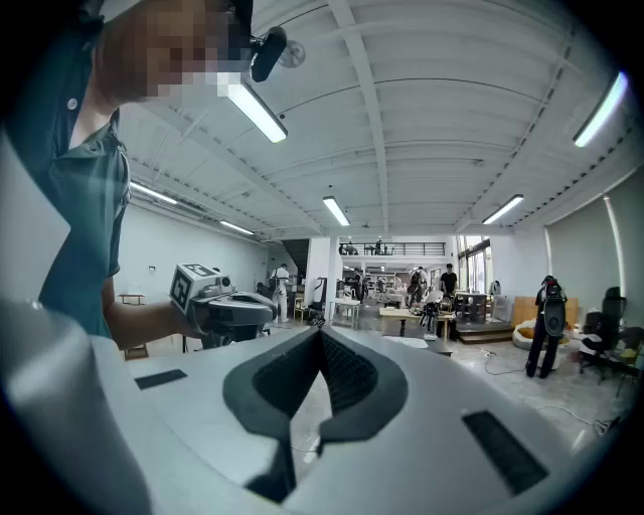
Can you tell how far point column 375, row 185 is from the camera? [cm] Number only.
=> 231.5
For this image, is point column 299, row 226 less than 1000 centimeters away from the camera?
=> Yes
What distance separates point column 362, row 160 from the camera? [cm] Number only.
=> 177.7
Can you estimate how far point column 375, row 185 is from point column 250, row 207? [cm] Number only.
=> 297.5
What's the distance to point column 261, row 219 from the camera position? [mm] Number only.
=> 4329
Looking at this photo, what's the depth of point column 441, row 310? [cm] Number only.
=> 249.4
